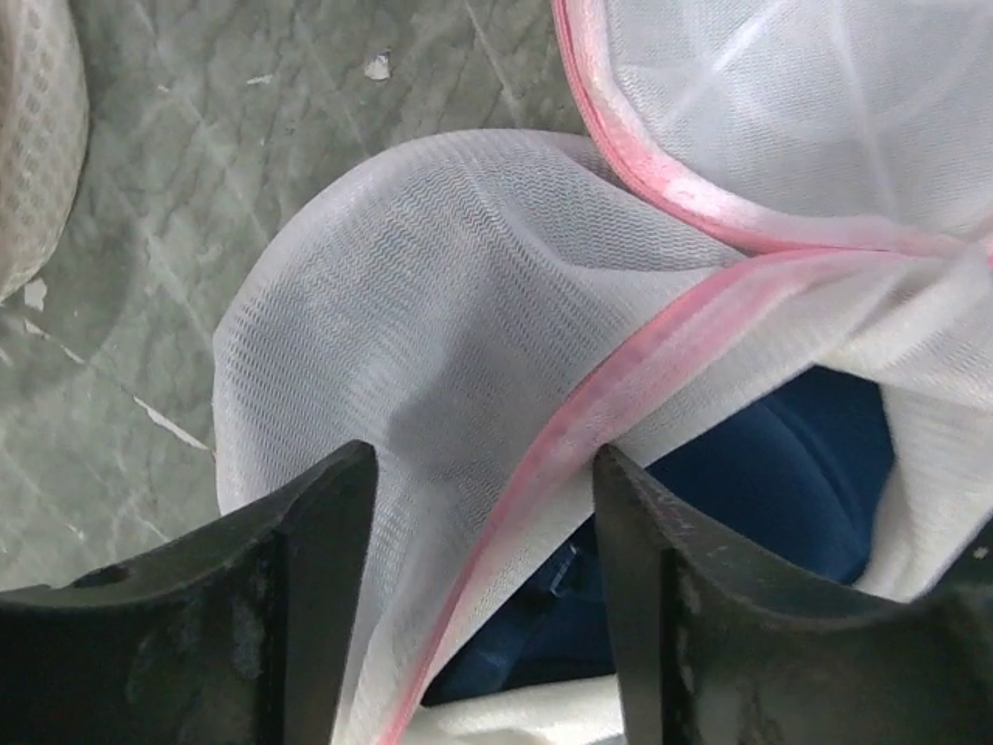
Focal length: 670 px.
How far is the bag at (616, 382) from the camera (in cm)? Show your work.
Real size ≈ 16.7 cm
Opposite edges: (220, 499), (990, 272)
Size in pixels = √((990 - 220)² + (499 - 272)²) = 803 px
Depth = focal length · real size / size in pixels = 670 · 16.7 / 803 = 13.9 cm
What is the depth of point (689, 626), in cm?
7.2
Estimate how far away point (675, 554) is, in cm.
8.4
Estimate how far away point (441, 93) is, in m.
0.17
